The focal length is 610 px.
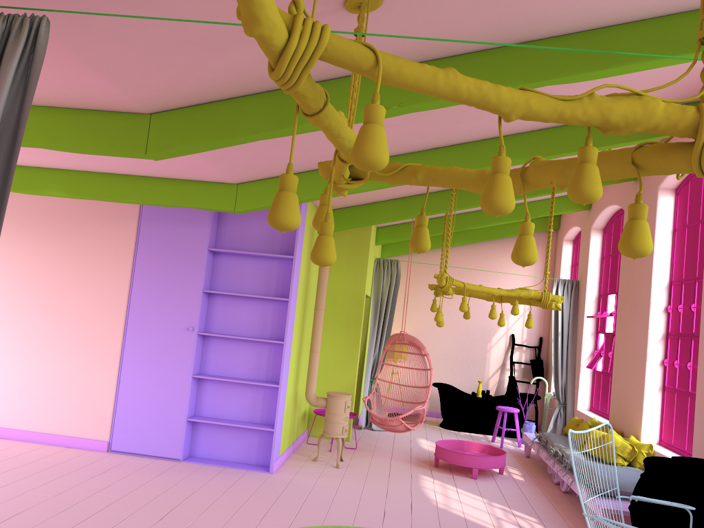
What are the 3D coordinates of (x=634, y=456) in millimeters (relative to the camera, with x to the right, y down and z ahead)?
(2953, 1932, 6364)

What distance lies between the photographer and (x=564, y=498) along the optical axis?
22.2ft

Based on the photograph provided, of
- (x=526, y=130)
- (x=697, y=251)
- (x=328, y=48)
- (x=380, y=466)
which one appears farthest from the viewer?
(x=380, y=466)

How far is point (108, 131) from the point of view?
3995mm

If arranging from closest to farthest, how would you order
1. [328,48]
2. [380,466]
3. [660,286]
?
1. [328,48]
2. [660,286]
3. [380,466]

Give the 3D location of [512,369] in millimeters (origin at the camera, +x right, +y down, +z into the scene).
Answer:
(3019, 1852, 11465)

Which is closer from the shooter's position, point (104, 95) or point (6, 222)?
point (104, 95)

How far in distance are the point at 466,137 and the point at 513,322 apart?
6.82 metres

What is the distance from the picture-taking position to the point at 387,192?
24.5ft

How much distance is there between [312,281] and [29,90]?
18.9ft

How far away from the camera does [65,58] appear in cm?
317

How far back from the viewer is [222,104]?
155 inches

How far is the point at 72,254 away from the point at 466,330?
24.2 ft

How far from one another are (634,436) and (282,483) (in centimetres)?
401

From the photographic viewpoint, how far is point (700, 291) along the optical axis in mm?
6151

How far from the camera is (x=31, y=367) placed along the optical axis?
6864 millimetres

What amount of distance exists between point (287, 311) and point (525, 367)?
640 centimetres

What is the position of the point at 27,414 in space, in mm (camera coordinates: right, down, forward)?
(-3637, 1603, 6825)

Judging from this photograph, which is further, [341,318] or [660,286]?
[341,318]

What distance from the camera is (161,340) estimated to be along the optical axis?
6729mm

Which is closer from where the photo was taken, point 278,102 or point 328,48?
point 328,48

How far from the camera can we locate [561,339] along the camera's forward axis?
9.77m

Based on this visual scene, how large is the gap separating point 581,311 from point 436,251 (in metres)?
3.24
